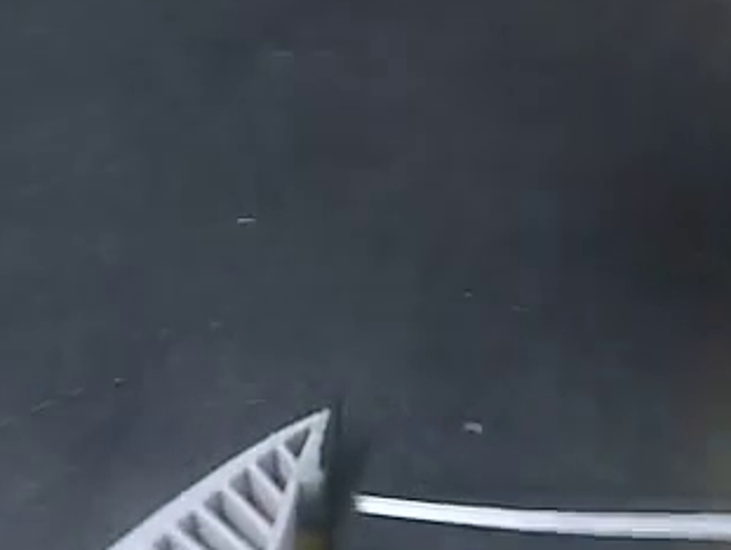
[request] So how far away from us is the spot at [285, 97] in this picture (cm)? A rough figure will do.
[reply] 21 centimetres.
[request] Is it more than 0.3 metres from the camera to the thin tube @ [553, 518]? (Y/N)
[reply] N.
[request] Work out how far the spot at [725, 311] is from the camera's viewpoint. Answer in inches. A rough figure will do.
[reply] 8 inches.
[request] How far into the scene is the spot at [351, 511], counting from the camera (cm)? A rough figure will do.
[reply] 21 centimetres.
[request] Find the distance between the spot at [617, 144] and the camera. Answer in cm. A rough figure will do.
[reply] 20 centimetres.
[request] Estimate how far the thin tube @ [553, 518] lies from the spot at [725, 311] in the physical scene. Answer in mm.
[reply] 51 millimetres.
